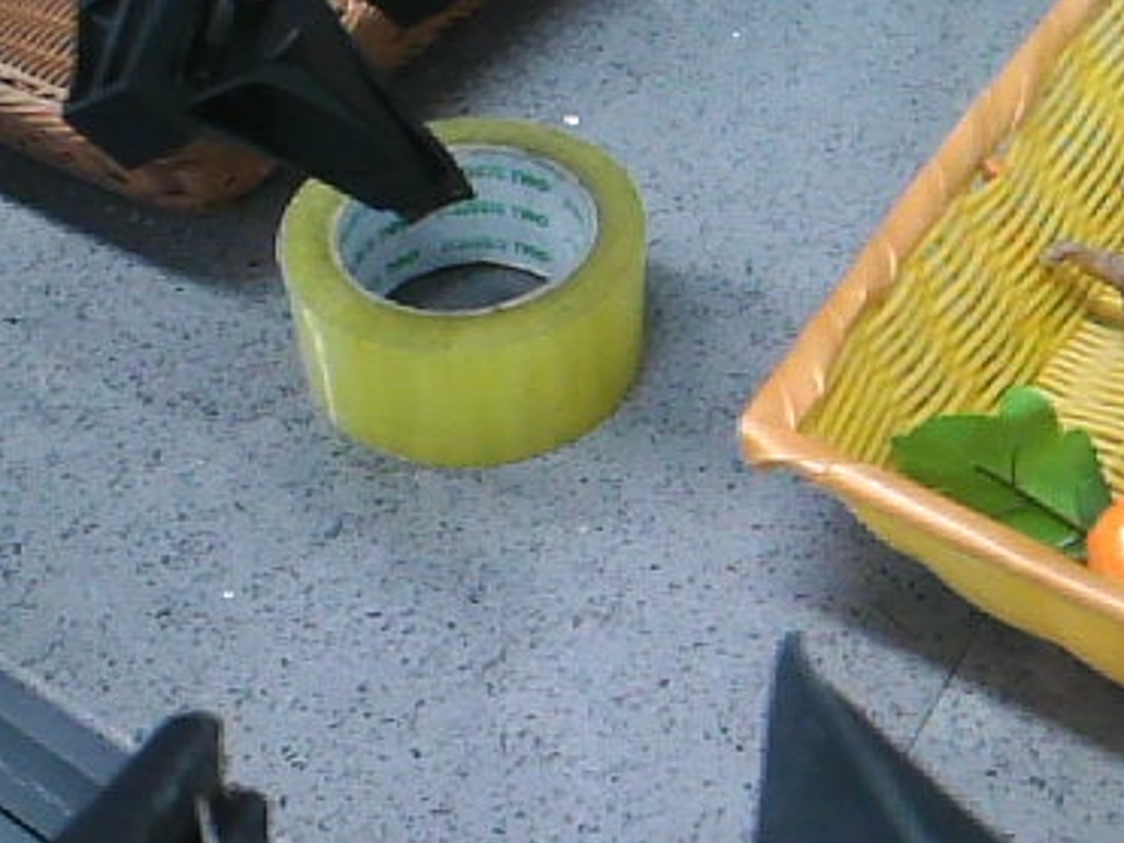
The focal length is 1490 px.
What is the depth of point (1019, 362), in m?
0.44
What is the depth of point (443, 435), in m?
0.44
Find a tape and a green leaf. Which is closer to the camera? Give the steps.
Tape: at (498, 383), depth ~ 42.3 cm
Green leaf: at (1010, 465), depth ~ 35.8 cm
Compare the depths: 35.8 < 42.3
Closer: green leaf
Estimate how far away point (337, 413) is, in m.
0.46
